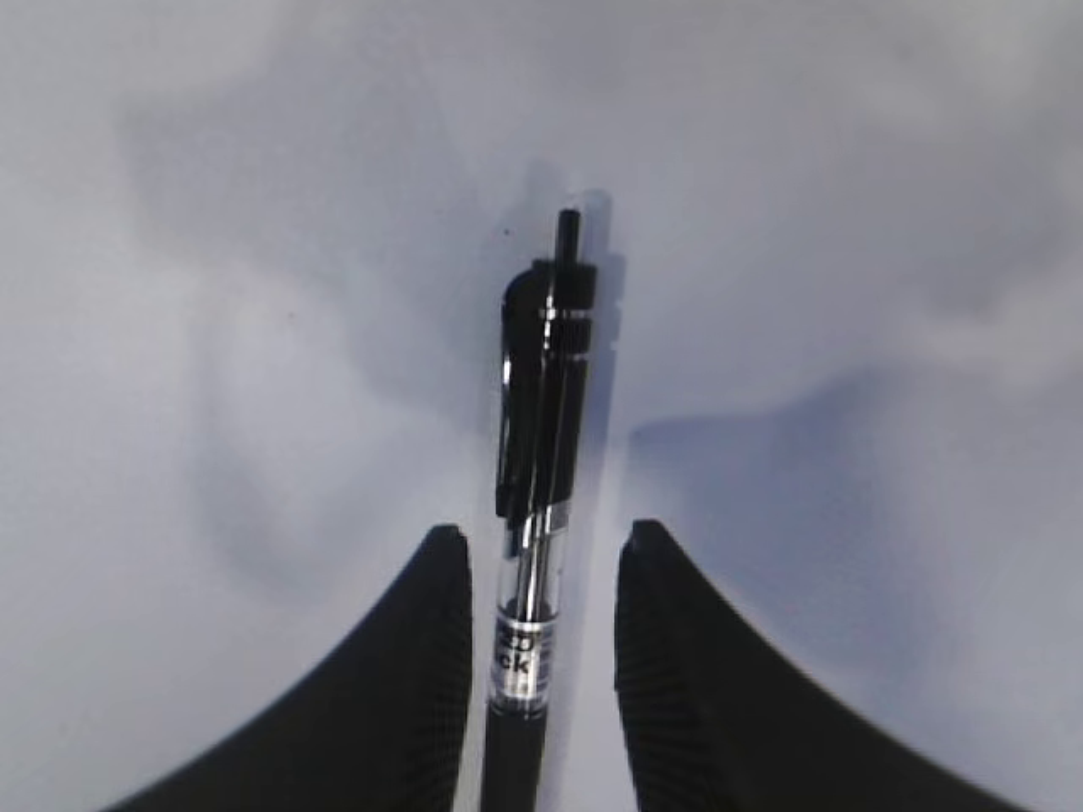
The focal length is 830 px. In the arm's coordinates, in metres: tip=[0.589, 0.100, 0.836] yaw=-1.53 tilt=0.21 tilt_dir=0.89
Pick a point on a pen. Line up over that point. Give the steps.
Pen: pixel (542, 506)
Where the gripper would land: (555, 478)
Error right in the image: about -0.003 m
Error up in the image: about -0.006 m
Image right, in the arm's axes = (cos(yaw), sin(yaw)) = (cos(-1.53), sin(-1.53)) = (0.041, -0.999)
Image up, in the arm's axes = (-sin(yaw), cos(yaw)) = (0.999, 0.041)
Move = error right * image right + error up * image up = -0.003 * (0.041, -0.999) + (-0.006) * (0.999, 0.041) = (-0.006, 0.003) m
New position = tip + move = (0.589, 0.100) + (-0.006, 0.003) = (0.583, 0.103) m
Length of the move = sqrt((-0.006)^2 + 0.003^2) = 0.007 m
Lined up to begin with (within 0.02 m)? 0.007 < 0.02, so yes
